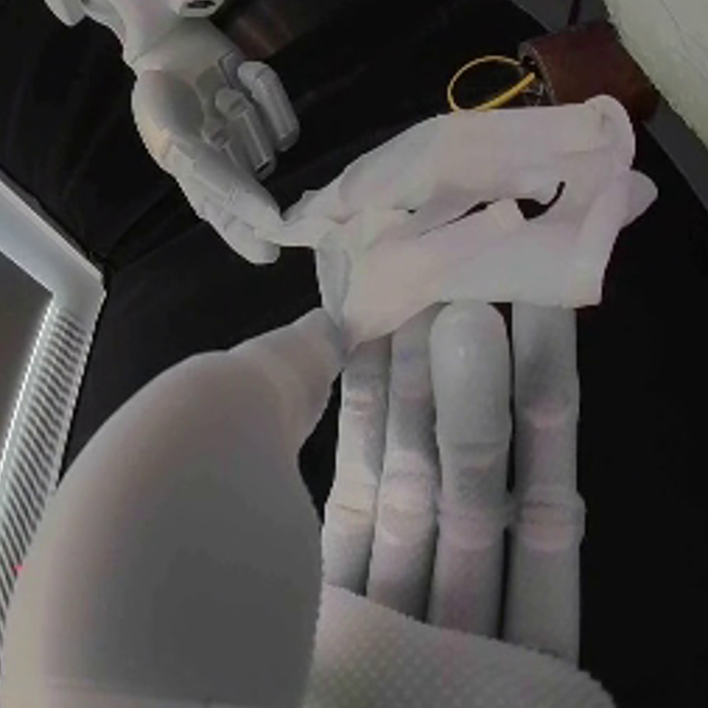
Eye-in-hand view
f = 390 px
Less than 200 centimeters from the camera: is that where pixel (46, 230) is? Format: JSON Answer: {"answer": true}
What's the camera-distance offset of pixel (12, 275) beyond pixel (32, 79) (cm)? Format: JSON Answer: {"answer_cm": 20.7}
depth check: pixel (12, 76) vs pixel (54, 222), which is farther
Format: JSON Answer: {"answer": "pixel (54, 222)"}
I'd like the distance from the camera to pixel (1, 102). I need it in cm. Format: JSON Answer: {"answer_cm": 78.3}
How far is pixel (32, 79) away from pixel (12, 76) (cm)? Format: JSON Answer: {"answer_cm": 7.7}
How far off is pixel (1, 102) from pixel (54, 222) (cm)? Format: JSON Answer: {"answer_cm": 46.1}
